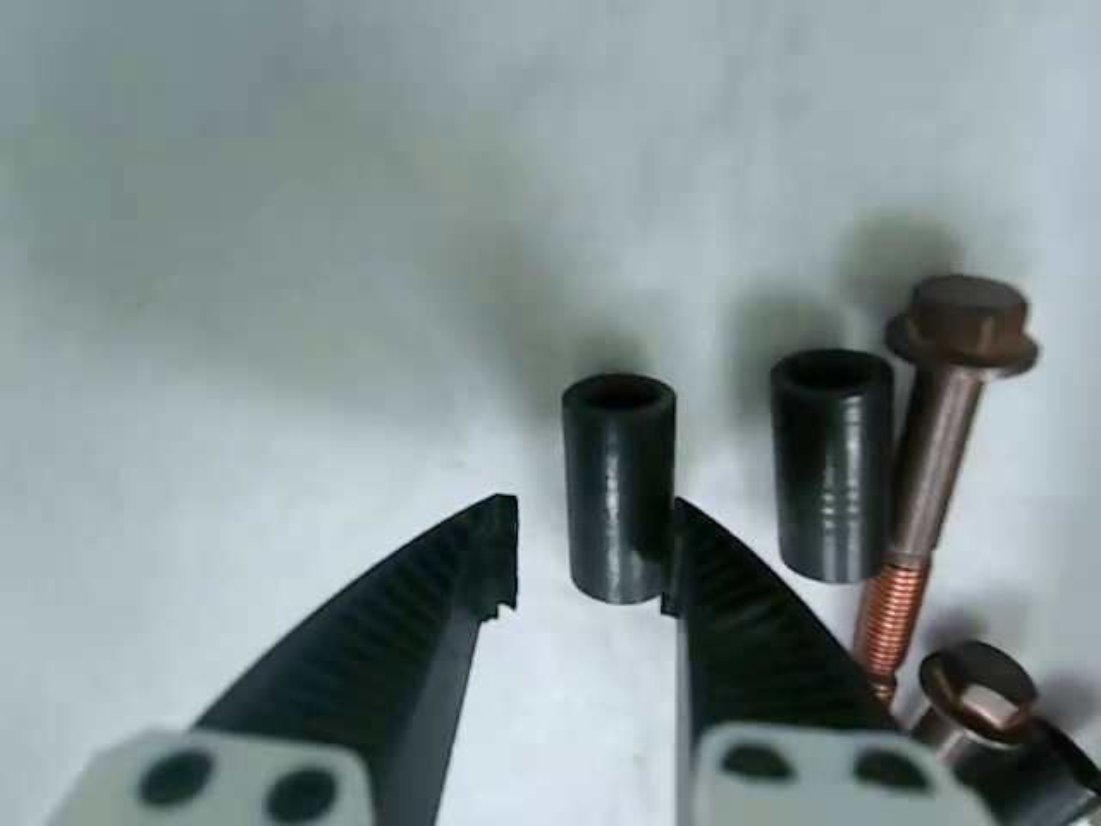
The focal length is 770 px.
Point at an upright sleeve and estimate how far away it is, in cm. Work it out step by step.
Position in the image: (620, 467)
Edge pixels: (619, 375), (630, 603)
Size in pixels = √((630 − 619)² + (603 − 375)²) = 228 px
True size ≈ 3.8 cm
Depth = focal length × true size ÷ size in pixels = 770 × 3.8 ÷ 228 = 12.8 cm
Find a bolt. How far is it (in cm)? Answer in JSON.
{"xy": [929, 455], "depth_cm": 12.1}
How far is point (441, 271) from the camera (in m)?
0.12
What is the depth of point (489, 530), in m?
0.12
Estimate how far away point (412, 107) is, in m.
0.11
